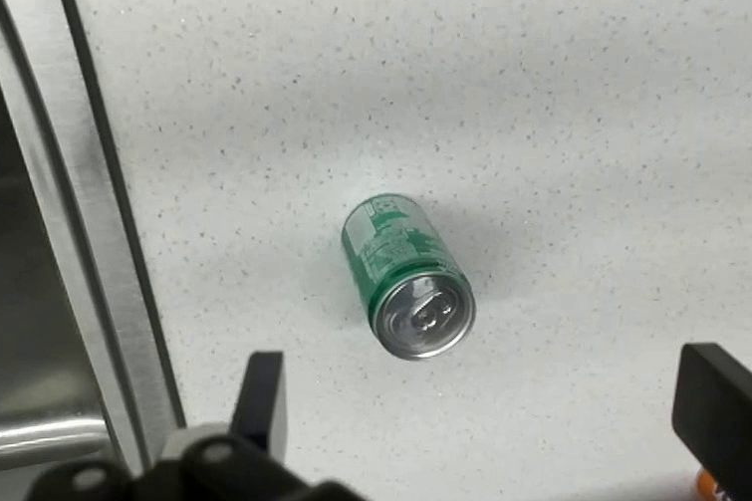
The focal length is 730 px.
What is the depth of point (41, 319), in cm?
59.3
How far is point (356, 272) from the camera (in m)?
0.406
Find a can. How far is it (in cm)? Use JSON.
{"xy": [410, 280], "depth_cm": 36.3}
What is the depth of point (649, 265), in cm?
51.0
